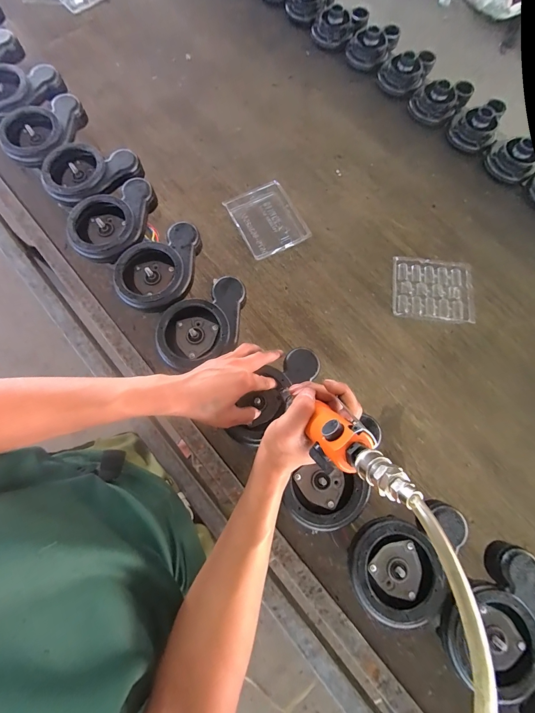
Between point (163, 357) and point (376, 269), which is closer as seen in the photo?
point (163, 357)

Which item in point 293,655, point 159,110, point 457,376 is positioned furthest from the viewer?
point 293,655

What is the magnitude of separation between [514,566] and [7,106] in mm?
1141

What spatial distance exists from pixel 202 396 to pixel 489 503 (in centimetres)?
61.1

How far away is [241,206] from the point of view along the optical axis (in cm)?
73.6

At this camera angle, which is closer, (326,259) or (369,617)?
(369,617)

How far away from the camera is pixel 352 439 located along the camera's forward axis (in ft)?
0.81

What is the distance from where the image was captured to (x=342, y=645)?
52.5 centimetres

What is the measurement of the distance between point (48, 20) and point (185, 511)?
1409 mm

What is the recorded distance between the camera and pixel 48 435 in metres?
0.31

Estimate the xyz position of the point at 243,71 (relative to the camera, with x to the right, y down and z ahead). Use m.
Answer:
(-0.073, -0.846, 0.882)

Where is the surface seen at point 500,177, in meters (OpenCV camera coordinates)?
(0.591, -0.453, 0.767)

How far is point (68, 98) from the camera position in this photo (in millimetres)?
579

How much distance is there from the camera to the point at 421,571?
399 millimetres

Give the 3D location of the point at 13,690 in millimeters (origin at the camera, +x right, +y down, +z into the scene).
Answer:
(-154, 203, 183)

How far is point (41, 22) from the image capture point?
88.3 cm

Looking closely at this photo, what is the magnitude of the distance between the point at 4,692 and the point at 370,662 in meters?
0.57

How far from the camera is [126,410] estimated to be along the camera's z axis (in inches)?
12.77

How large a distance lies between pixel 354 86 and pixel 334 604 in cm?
124.2

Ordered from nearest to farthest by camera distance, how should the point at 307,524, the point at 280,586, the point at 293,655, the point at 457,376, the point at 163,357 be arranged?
the point at 307,524
the point at 163,357
the point at 280,586
the point at 457,376
the point at 293,655

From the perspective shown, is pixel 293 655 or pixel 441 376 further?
pixel 293 655

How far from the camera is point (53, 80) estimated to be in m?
0.60

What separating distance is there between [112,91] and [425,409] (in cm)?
116.7
